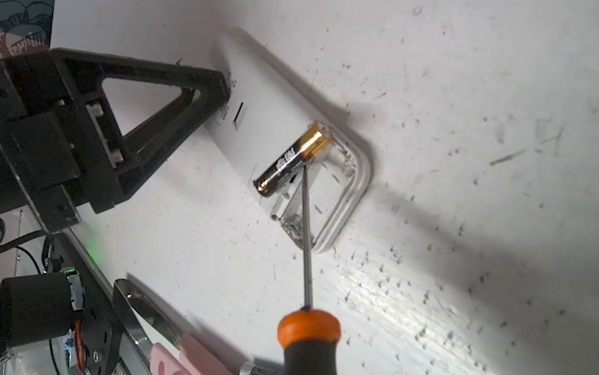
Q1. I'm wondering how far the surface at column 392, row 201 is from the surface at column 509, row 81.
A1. roughly 2.3 inches

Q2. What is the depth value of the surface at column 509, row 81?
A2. 4.7 inches from the camera.

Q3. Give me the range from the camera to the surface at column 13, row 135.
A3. Roughly 5.6 inches from the viewpoint.

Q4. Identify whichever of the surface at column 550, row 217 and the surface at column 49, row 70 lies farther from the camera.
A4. The surface at column 49, row 70, I'd say.

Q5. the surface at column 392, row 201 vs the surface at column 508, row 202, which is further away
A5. Looks like the surface at column 392, row 201.

